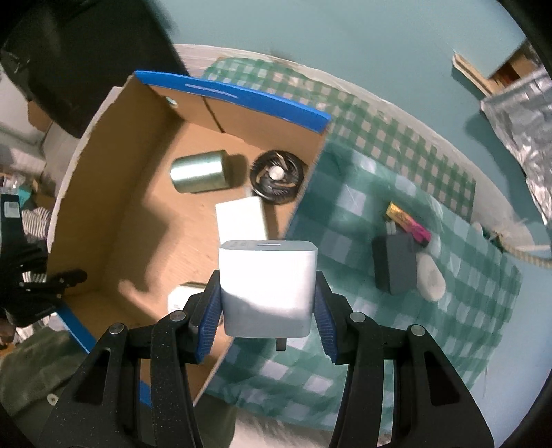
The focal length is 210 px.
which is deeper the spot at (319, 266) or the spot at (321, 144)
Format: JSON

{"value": "spot at (319, 266)"}

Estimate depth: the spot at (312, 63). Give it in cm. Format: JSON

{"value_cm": 54.5}

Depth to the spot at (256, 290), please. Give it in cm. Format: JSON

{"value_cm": 9.4}

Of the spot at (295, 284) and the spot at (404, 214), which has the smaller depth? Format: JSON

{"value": "spot at (295, 284)"}

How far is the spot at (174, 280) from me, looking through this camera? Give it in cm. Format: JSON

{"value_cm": 24.4}

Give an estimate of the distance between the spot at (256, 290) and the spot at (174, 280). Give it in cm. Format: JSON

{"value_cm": 19.2}

